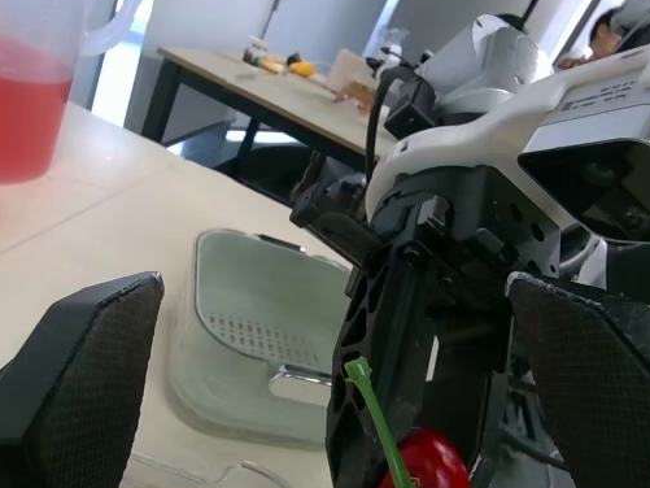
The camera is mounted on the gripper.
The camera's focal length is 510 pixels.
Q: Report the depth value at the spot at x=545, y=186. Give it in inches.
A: 5.7 in
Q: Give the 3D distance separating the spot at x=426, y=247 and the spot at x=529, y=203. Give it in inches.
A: 1.5 in
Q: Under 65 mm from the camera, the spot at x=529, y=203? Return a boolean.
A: False
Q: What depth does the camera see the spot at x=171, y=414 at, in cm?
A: 31.3 cm
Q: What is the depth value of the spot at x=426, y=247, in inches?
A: 5.8 in
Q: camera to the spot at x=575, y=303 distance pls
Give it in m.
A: 0.079 m
